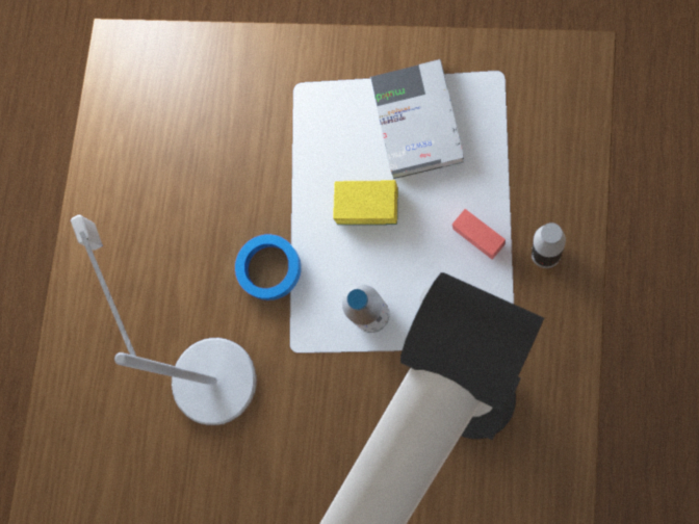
What is the direct line distance between the plug at (87, 230) and the surface at (421, 101) (m)? Just the number.
Answer:
0.59
What is the direct line distance between the bottle at (548, 245) and the surface at (511, 157) (m)? Just the number.
Answer:
0.22
What is the direct line distance between the block at (479, 234) and the surface at (65, 227) (m)? Just the number.
Answer:
0.73
What is the direct line distance between the surface at (593, 384) and the surface at (382, 424) (m)? Just the number.
Answer:
0.62
What is the direct line distance between the surface at (382, 213) and the surface at (547, 228) (m)? Just the number.
Answer:
0.28
what depth is the block at (479, 234) at
I need it in m. Just the number.
Answer:
1.39
Check whether the distance from the camera to the bottle at (548, 245) is below 0.9 metres. True or false?
Answer:
False.
Quick one: depth of the plug at (87, 230) (m)? Just the number.
Answer:
1.18
